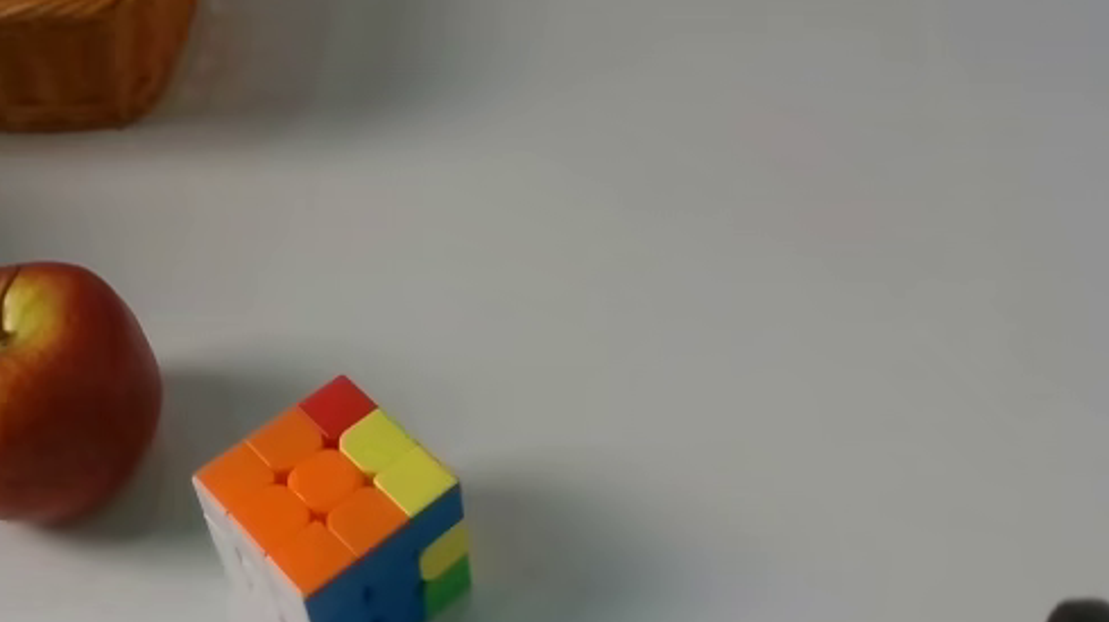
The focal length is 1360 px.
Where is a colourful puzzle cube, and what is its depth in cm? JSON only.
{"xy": [333, 514], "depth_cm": 37.1}
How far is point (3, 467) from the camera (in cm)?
40.1
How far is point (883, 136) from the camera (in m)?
0.53
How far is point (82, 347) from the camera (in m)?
0.41
